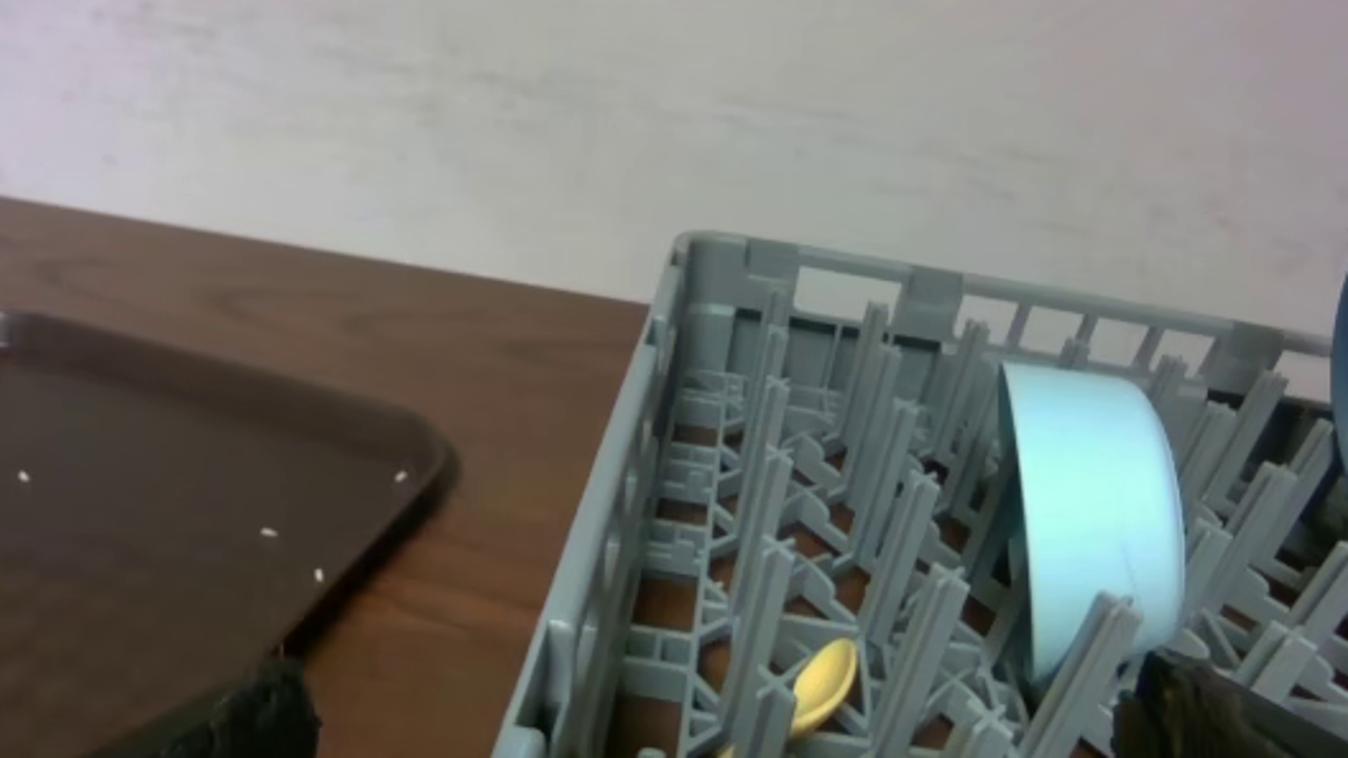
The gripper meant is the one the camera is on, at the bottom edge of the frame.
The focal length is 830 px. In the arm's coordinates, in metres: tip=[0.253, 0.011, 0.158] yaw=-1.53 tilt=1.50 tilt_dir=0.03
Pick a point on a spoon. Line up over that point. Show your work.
Spoon: pixel (823, 682)
Spot straight below the gripper: below the image
Gap right in the image ~ 0.053 m
Gap up in the image ~ 0.132 m
Image right, in the arm's axes = (cos(yaw), sin(yaw)) = (cos(-1.53), sin(-1.53)) = (0.041, -0.999)
Image up, in the arm's axes = (-sin(yaw), cos(yaw)) = (0.999, 0.041)
Move = gap right * image right + gap up * image up = 0.053 * (0.041, -0.999) + 0.132 * (0.999, 0.041) = (0.134, -0.048) m
Target = tip + move = (0.253, 0.011) + (0.134, -0.048) = (0.387, -0.037) m
Distance to move = sqrt(0.134**2 + (-0.048)**2) = 0.142 m
Already lined up (within 0.02 m)? 0.142 >= 0.02, so no
